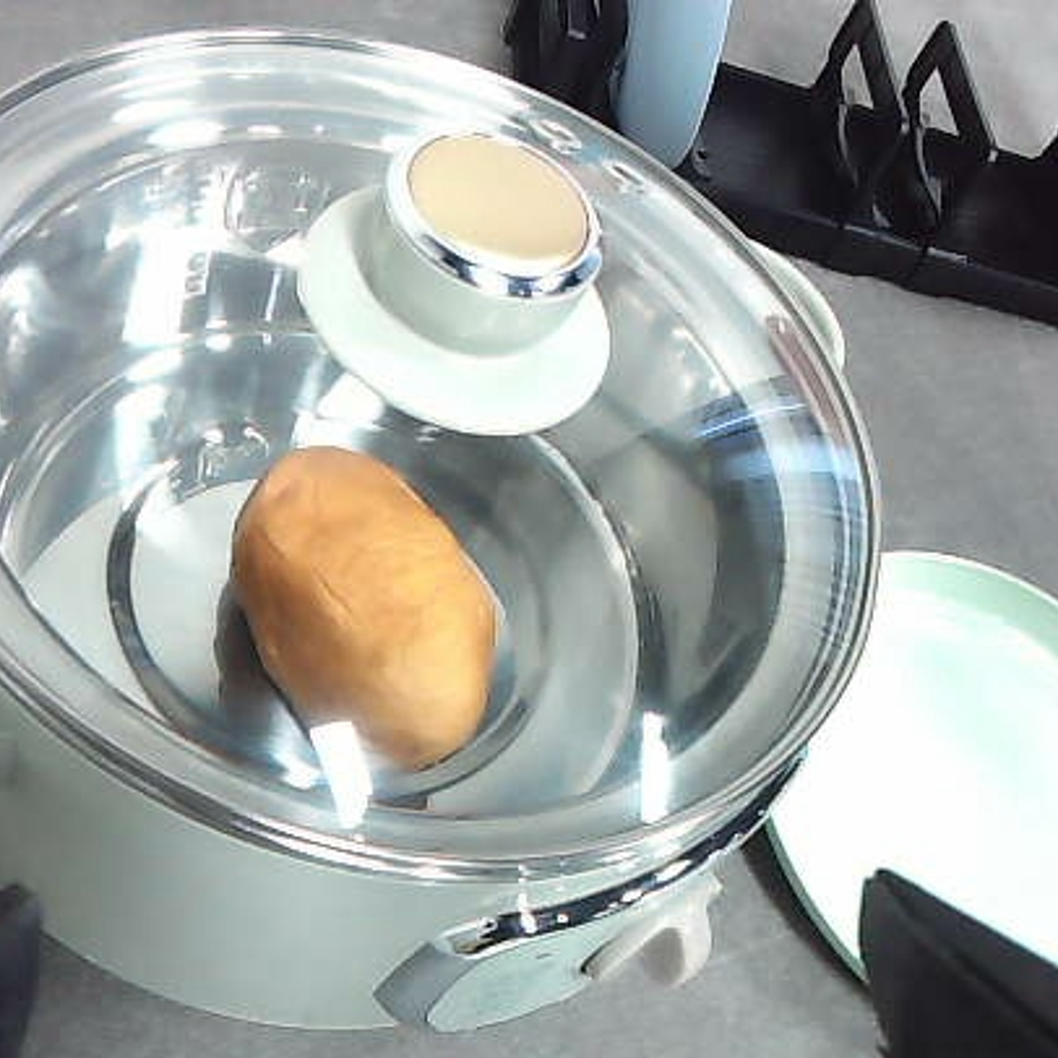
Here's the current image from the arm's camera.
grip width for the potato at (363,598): 8.5 cm
